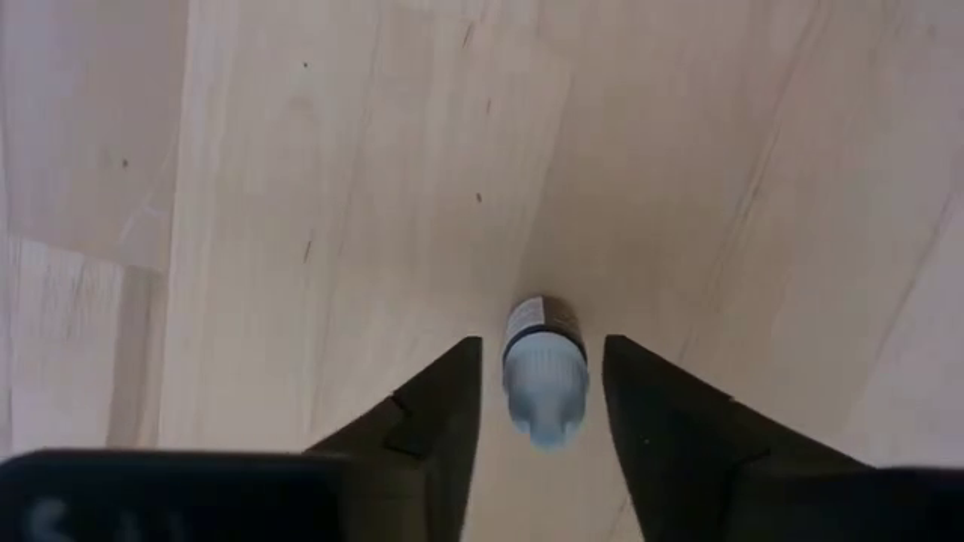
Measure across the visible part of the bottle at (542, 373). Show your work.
Actual size ≈ 1.6 cm
Edge pixels: (503, 373), (588, 373)
Apparent size = 588 − 503 = 85 px
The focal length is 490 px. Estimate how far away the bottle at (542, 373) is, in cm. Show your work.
Distance from the camera = focal length × actual size / apparent size = 490 × 1.6 / 85 = 9.2 cm
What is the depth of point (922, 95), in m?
0.111
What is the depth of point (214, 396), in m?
0.138
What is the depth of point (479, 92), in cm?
11.5
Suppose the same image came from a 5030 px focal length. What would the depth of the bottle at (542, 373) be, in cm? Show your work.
Distance from the camera = focal length × actual size / apparent size = 5030 × 1.6 / 85 = 94.7 cm
